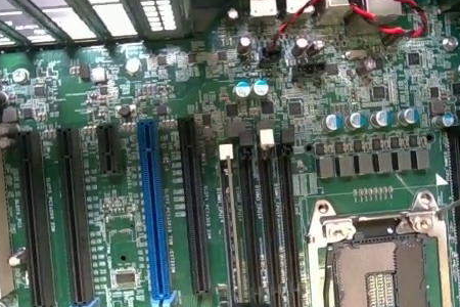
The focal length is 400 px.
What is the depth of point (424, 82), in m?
0.22
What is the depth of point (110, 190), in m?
0.21
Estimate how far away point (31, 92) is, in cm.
21.0
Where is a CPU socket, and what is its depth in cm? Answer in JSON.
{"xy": [384, 288], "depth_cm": 21.6}
